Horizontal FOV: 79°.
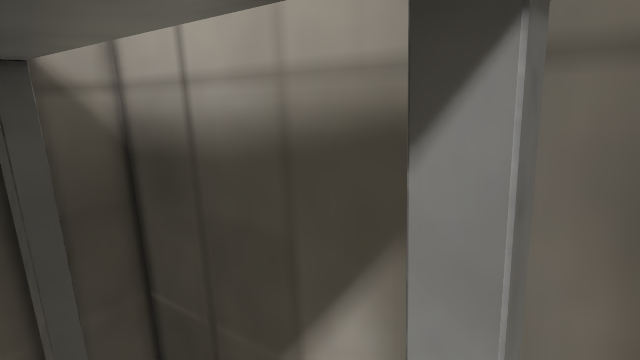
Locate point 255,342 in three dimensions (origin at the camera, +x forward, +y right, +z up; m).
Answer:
(0.608, -0.100, -0.252)

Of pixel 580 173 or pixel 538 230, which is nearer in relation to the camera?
pixel 580 173

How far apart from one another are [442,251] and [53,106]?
0.674m

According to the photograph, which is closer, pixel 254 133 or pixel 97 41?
pixel 97 41

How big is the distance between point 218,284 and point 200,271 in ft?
0.154

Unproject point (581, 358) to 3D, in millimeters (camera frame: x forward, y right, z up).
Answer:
(329, 220, -150)

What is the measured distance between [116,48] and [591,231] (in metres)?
0.726

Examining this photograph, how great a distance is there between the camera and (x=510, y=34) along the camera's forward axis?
0.454 feet

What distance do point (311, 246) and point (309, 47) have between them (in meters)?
0.237

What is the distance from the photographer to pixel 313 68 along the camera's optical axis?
1.425ft

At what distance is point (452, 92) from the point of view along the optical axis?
155 millimetres

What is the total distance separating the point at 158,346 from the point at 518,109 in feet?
2.870

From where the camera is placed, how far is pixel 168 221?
2.268ft

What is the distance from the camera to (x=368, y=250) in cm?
44.0

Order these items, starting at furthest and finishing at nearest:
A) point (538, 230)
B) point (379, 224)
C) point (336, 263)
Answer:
1. point (336, 263)
2. point (379, 224)
3. point (538, 230)

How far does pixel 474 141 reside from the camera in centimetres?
15.3

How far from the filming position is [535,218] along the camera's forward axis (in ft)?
1.077

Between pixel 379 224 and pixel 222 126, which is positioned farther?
pixel 222 126

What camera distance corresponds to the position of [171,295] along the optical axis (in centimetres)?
74.1

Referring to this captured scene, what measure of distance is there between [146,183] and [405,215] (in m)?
0.508

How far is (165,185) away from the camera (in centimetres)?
67.3

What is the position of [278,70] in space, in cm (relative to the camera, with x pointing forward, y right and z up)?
(46.6, -4.9, 13.0)

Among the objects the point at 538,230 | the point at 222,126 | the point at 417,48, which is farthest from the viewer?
the point at 222,126
